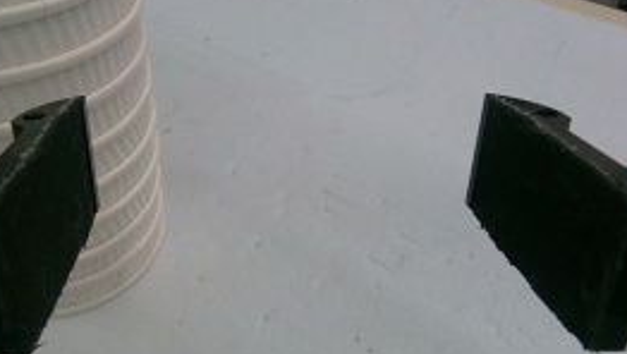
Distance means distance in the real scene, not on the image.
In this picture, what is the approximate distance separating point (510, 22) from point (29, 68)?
339mm

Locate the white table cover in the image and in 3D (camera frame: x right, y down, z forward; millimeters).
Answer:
(393, 108), at (42, -37, 289)

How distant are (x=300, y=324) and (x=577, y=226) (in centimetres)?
12.2

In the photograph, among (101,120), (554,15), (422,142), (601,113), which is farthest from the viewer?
(554,15)

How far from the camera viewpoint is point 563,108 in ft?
1.015

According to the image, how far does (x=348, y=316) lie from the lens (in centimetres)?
19.7

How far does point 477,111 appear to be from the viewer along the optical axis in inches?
11.68

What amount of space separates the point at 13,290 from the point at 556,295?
8.7 cm

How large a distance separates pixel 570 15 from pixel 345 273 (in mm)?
294

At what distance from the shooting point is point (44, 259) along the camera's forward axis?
0.081m

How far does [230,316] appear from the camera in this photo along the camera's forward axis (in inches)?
7.45

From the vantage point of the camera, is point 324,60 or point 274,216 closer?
point 274,216

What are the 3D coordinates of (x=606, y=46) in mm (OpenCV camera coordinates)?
(190, -86, 365)

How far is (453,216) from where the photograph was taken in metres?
0.239

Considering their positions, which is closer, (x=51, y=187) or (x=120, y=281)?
(x=51, y=187)

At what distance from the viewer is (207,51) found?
30.6 centimetres

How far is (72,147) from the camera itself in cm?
9.2

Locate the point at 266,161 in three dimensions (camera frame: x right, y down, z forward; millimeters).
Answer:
(-23, -8, 248)
